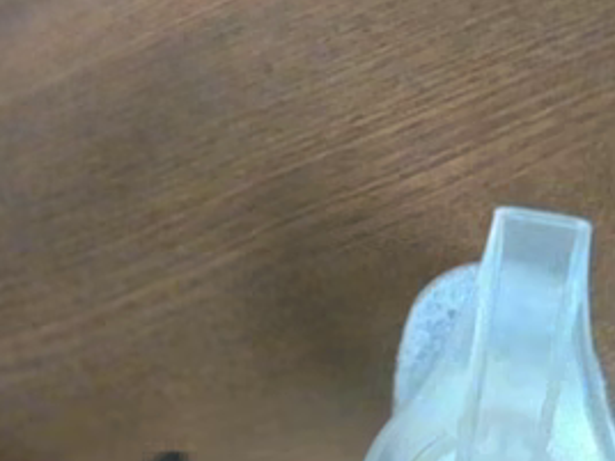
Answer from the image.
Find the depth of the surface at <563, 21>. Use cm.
approx. 26.0 cm
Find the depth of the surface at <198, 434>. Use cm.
approx. 27.6 cm
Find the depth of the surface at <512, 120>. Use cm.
approx. 26.0 cm
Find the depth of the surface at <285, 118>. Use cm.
approx. 28.6 cm
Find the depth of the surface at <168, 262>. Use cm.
approx. 29.0 cm
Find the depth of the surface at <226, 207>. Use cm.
approx. 28.7 cm
